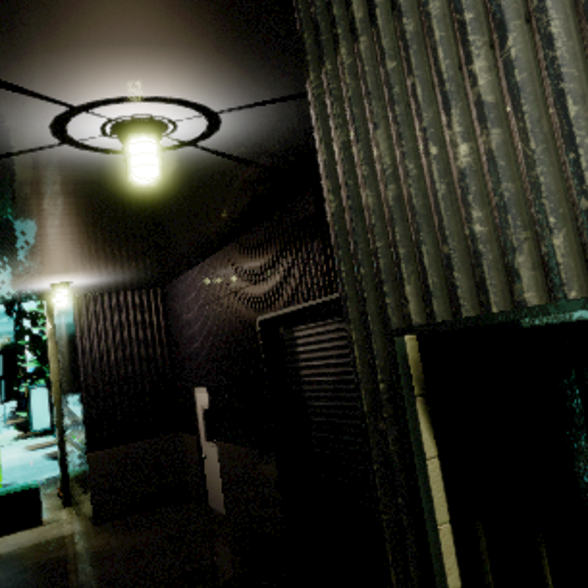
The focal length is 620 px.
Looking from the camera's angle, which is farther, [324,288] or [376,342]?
[324,288]

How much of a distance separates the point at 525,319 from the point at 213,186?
17.5ft

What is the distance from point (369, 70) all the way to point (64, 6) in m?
1.66

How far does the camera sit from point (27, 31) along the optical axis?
3.35 metres

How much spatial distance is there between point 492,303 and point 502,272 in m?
0.12

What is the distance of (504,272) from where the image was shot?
193 cm

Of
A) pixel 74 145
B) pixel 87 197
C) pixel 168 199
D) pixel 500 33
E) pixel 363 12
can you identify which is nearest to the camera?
pixel 500 33

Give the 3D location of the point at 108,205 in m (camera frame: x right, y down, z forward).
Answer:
(-2.00, -1.02, 7.11)

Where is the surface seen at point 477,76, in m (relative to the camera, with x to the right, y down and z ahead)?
(0.61, -0.73, 1.93)

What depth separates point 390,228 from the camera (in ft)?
8.26

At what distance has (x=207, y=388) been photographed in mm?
12593

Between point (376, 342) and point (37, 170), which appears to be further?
point (37, 170)

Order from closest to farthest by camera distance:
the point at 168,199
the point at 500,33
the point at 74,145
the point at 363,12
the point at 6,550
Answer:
the point at 500,33
the point at 363,12
the point at 74,145
the point at 168,199
the point at 6,550

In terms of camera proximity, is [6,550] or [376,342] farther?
[6,550]

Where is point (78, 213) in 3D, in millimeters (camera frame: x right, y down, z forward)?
(-2374, -950, 7262)

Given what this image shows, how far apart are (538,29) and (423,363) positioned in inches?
53.7

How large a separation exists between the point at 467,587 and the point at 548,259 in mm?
1396

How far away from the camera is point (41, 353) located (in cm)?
4833

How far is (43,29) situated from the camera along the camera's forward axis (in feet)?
11.0

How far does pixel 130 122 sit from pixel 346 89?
2.53 metres

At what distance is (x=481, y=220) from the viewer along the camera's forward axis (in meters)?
2.00

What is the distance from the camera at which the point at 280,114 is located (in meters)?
4.97

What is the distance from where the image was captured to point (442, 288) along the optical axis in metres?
2.24
